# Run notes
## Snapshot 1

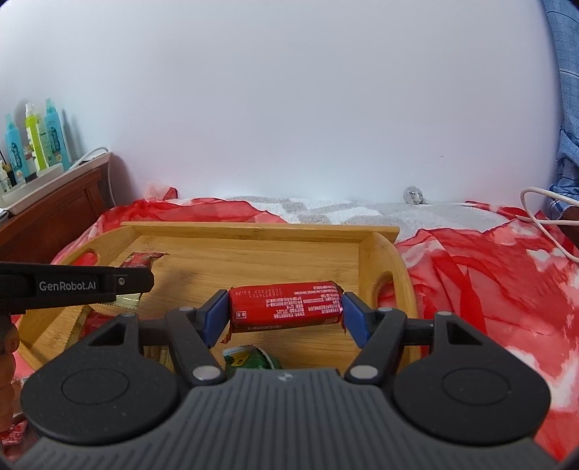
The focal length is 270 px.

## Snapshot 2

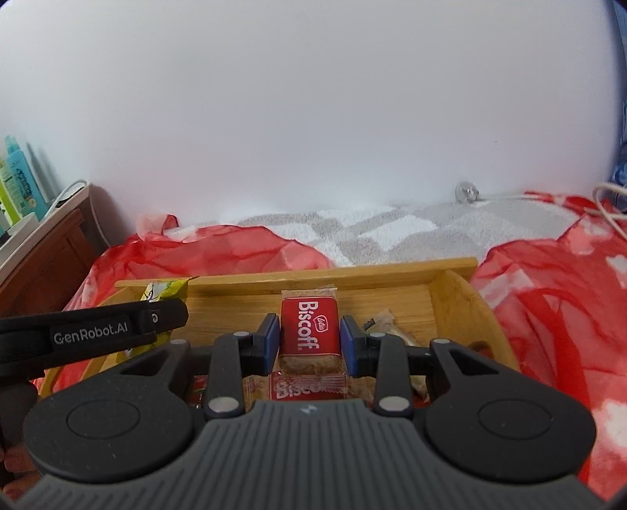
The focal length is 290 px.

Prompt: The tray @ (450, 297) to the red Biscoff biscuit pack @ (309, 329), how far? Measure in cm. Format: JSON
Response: {"answer_cm": 11.0}

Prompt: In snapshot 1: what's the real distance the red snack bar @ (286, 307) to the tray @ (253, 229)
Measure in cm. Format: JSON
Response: {"answer_cm": 17.1}

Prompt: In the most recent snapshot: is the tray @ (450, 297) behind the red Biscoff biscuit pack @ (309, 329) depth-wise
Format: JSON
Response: {"answer": true}

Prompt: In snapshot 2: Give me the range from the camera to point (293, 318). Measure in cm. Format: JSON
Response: {"answer_cm": 14.7}

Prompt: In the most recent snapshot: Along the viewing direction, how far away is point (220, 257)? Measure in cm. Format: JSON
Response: {"answer_cm": 33.7}

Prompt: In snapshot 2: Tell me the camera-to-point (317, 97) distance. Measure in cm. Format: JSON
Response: {"answer_cm": 33.1}

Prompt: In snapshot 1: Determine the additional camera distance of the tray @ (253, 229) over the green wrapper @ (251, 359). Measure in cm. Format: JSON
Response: {"answer_cm": 16.1}

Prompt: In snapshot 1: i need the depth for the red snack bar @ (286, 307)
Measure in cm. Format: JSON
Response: {"answer_cm": 13.4}

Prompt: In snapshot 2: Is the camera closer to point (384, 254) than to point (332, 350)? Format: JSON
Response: {"answer": false}

